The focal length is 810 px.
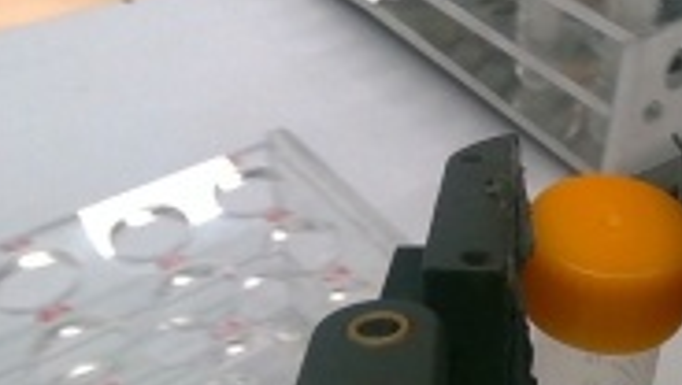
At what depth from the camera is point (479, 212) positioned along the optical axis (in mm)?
88

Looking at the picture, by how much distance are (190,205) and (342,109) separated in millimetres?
162

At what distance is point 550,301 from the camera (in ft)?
0.292

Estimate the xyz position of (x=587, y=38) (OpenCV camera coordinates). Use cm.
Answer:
(8.7, -5.5, 27.3)

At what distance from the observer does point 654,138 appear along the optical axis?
0.914ft

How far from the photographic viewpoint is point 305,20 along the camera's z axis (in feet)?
1.345

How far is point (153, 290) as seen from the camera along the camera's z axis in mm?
174

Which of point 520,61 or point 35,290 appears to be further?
point 520,61

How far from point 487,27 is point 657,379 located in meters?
0.153

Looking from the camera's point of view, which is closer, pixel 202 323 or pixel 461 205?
pixel 461 205

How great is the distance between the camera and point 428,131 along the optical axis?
33.1cm

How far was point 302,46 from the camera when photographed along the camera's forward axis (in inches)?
15.39

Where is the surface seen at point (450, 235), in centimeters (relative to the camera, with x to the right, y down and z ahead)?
(1.2, 0.4, 8.4)

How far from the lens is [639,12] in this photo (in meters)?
0.252

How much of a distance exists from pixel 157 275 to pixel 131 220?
2.0cm

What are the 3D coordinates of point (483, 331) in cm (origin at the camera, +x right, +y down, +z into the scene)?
(1.4, 1.4, 7.7)

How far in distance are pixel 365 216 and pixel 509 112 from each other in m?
0.152

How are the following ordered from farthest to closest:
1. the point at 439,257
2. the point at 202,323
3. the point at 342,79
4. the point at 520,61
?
the point at 342,79
the point at 520,61
the point at 202,323
the point at 439,257

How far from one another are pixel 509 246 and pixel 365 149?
0.245m

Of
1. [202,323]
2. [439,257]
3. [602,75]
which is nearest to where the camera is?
[439,257]

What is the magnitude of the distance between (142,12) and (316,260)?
28.1 centimetres

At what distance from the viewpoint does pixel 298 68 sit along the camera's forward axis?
0.375 m

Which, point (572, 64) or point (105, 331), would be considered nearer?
point (105, 331)
